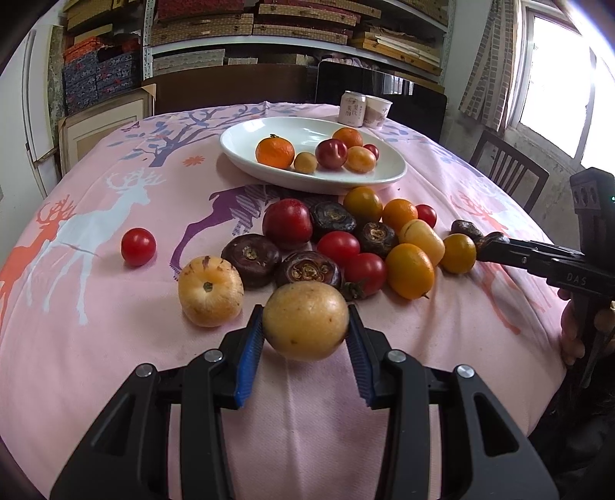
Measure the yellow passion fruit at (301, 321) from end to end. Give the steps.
Real span: about 3.9 cm
Edges: (262, 321), (348, 321)
Span in the image = 348 - 262 = 86 px
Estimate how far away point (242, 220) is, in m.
0.21
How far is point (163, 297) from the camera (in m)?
0.14
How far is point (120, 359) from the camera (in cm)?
10.0
